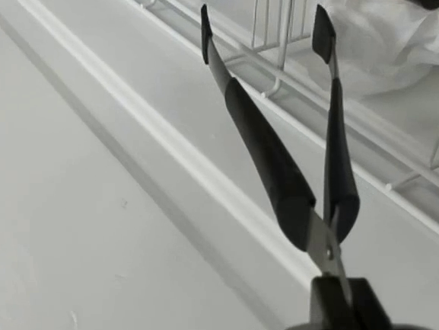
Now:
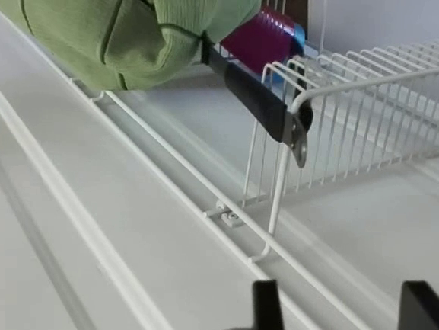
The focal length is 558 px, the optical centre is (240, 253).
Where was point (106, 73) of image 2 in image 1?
out of view
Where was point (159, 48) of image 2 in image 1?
out of view
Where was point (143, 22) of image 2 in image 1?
out of view
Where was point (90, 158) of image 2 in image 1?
out of view
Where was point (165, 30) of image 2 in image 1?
out of view
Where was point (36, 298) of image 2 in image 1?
out of view
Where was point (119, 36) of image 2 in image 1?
out of view
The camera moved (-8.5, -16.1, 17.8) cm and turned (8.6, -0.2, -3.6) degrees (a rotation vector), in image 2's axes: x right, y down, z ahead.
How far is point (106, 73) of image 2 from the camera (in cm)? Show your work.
Match in image 1: out of view, so can't triangulate
Depth ~ 52.3 cm
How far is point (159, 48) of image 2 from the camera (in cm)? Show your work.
Match in image 1: out of view, so can't triangulate
Depth ~ 51.5 cm
